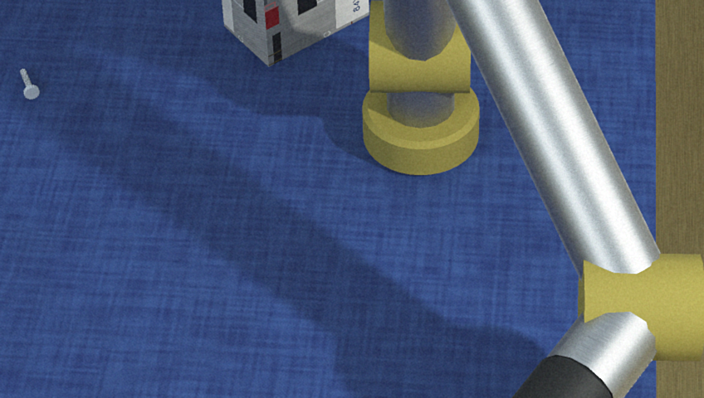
<question>Report the depth value at the spot at (77, 292). Measure in metres.</question>
<answer>Estimated at 1.45 metres.</answer>
<question>Report the depth value at the spot at (178, 245). Measure in metres.</question>
<answer>Estimated at 1.48 metres.</answer>
<question>Report the depth value at the spot at (691, 364). Measure in metres.</question>
<answer>Estimated at 2.25 metres.</answer>
<question>Report the depth value at the spot at (280, 4). Measure in metres.</question>
<answer>Estimated at 1.57 metres.</answer>
<question>Report the depth value at the bolt at (30, 88). Measure in metres.</question>
<answer>Estimated at 1.58 metres.</answer>
<question>Report the depth value at the spot at (511, 54). Measure in metres.</question>
<answer>Estimated at 1.24 metres.</answer>
<question>need distance the spot at (178, 245) to the bolt at (30, 88)
Measure in metres.</question>
<answer>My estimate is 0.20 metres.</answer>
<question>From the camera, how far is the spot at (632, 114)? Measure in metres.</question>
<answer>The camera is 1.56 metres from the spot at (632, 114).</answer>
